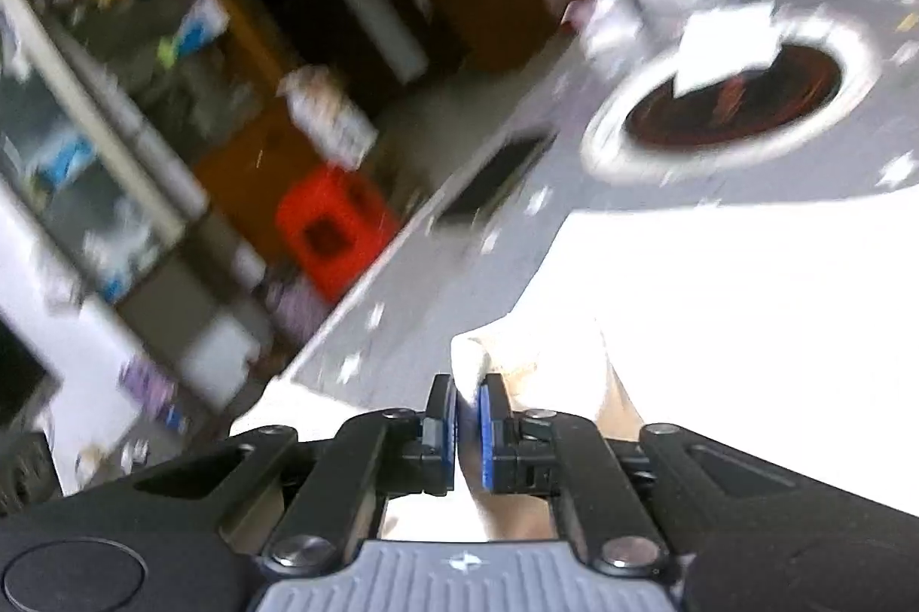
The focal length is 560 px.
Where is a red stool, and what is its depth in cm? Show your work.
Pixel: (337, 225)
Edges: (294, 257), (380, 197)
Span in the image = √((380 - 294)² + (257 - 197)²) = 105 px
True span ≈ 43.0 cm
Distance = focal length · true span / span in the image = 560 · 43.0 / 105 = 229.3 cm
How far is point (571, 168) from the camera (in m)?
0.527
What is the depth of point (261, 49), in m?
2.384
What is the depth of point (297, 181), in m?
2.337
